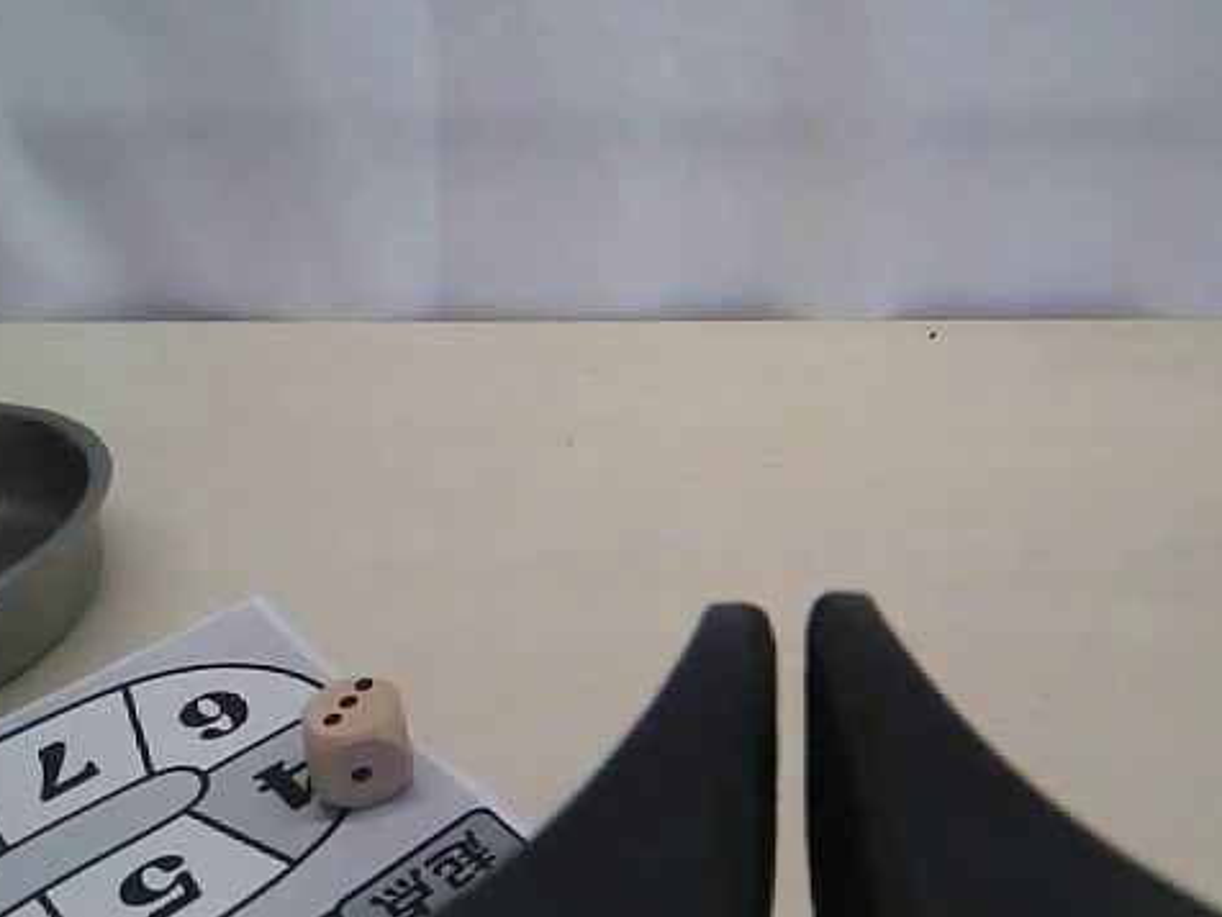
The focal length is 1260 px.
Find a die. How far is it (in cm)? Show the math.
Position in the image: (360, 741)
Edges: (349, 682), (366, 807)
Apparent size = √((366 − 349)² + (807 − 682)²) = 126 px
Actual size ≈ 3.8 cm
Depth = focal length × actual size ÷ apparent size = 1260 × 3.8 ÷ 126 = 38.0 cm
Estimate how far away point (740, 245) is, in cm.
70.3
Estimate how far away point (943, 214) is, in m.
0.698
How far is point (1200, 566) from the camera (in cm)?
51.4
